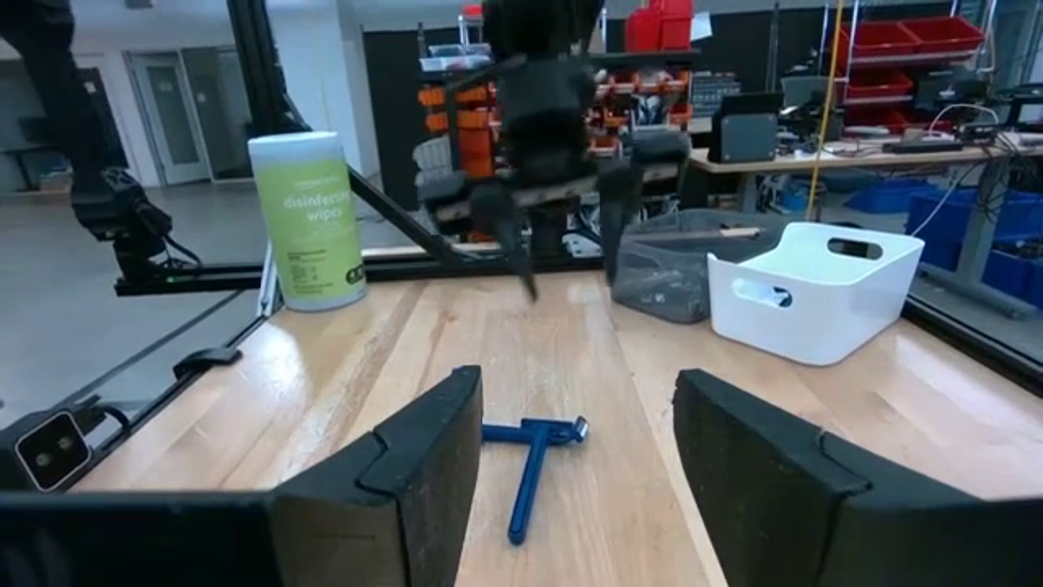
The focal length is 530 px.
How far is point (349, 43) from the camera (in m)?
4.225
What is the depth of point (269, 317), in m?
0.662
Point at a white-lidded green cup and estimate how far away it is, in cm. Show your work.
Position in the image: (299, 160)
Opposite edges: (292, 135), (331, 306)
Size in pixels = √((331 − 292)² + (306 − 135)²) = 175 px
Actual size ≈ 20.6 cm
Distance from the camera = focal length × actual size ÷ size in pixels = 530 × 20.6 ÷ 175 = 62.4 cm
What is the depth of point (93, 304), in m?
3.109
